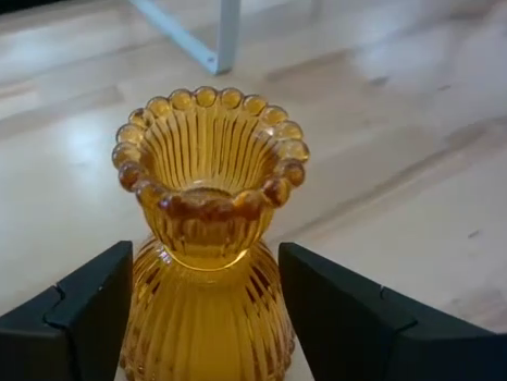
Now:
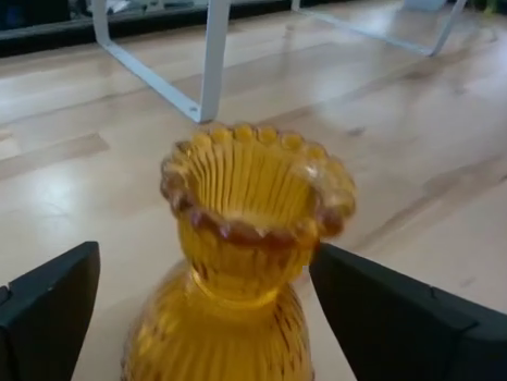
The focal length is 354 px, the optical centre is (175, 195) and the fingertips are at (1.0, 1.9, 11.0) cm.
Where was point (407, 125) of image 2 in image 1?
[441, 72]
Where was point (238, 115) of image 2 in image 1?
[259, 65]
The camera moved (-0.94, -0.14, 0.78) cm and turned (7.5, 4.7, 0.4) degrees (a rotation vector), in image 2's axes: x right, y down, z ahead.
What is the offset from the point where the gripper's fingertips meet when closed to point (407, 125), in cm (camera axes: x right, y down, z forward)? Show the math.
Match in image 1: (441, 72)
Lens distortion: small
With the camera's turn undone = (441, 72) rotated by (-7.5, -4.7, -0.4) degrees = (389, 125)
Parallax in x = 389 - 407 = -18 px
Pixels from centre = 389 - 175 = 214 px
Depth = (focal length × move right - pixels from centre × move ahead) / parallax = (354 × (-0.94) - 214 × 0.78) / (-18) = (-332.76 - 166.92) / (-18) = -499.68 / (-18) = 27.8 cm
Right of the camera ≈ 18.5 cm
Down from the camera ≈ -5.5 cm
Offset = (right, down, depth) - fingertips = (18.5, -5.5, 27.8) - (1.0, 1.9, 11.0) = (17.5, -7.4, 16.8) cm
Would closing now pinch that exact spot? no
